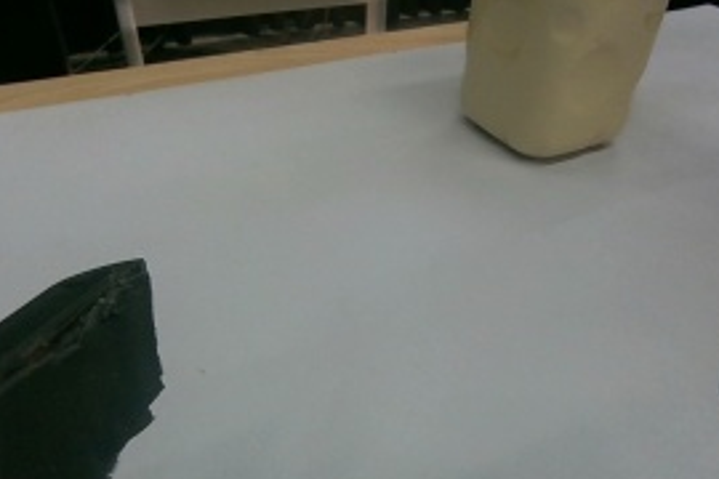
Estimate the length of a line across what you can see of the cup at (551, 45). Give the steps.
Actual size ≈ 9.9 cm
Edges: (466, 37), (649, 56)
Size in the image = sqrt((649 - 466)^2 + (56 - 37)^2) = 184 px
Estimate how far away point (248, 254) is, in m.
0.254
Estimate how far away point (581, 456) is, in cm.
18.5
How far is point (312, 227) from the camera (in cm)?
27.2
